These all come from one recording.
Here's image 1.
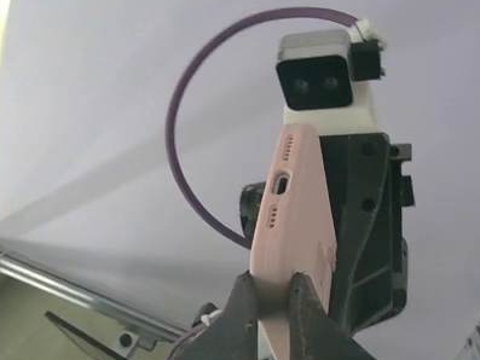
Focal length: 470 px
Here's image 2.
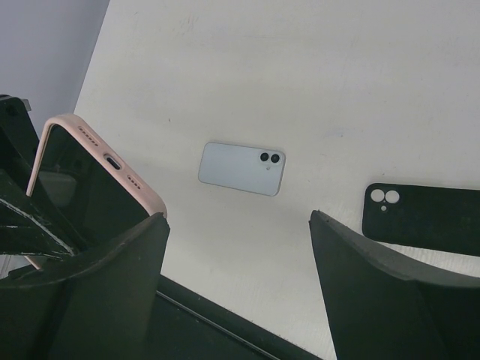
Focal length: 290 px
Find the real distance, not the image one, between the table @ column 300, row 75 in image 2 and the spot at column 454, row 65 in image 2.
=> 0.200 m
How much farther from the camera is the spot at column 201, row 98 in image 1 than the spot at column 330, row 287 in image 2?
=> 0.643 m
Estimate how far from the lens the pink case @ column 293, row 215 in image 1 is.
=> 0.152 m
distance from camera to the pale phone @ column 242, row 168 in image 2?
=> 0.470 m
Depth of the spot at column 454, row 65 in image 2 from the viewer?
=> 0.370 m
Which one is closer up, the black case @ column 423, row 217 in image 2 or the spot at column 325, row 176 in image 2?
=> The black case @ column 423, row 217 in image 2
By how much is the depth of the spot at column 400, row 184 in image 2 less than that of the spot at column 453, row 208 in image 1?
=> 0.340 m
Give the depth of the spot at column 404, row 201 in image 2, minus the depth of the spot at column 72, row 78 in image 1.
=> -0.431 m
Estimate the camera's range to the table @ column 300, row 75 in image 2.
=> 0.457 m
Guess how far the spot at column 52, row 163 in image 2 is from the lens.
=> 0.169 m
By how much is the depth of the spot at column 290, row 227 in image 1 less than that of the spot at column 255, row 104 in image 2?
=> 0.335 m
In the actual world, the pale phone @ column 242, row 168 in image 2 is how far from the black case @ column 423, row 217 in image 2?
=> 0.258 m
